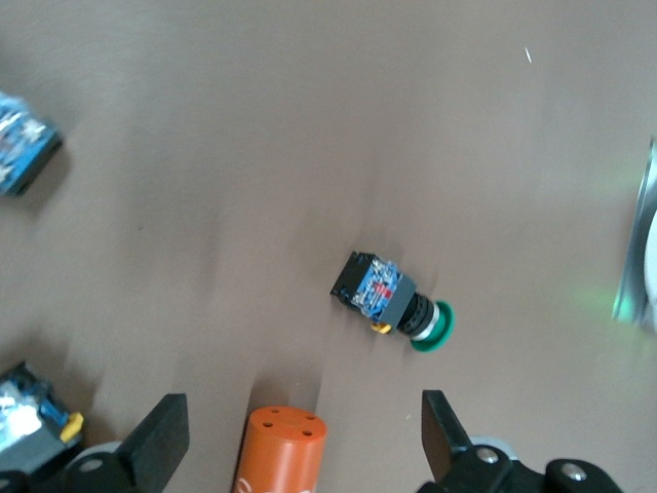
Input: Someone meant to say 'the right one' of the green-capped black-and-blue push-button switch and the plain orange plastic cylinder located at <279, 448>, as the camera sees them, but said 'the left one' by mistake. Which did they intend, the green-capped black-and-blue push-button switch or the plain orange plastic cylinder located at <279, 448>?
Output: the green-capped black-and-blue push-button switch
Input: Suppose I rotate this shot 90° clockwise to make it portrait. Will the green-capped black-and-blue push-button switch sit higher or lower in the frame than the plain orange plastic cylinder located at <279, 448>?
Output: lower
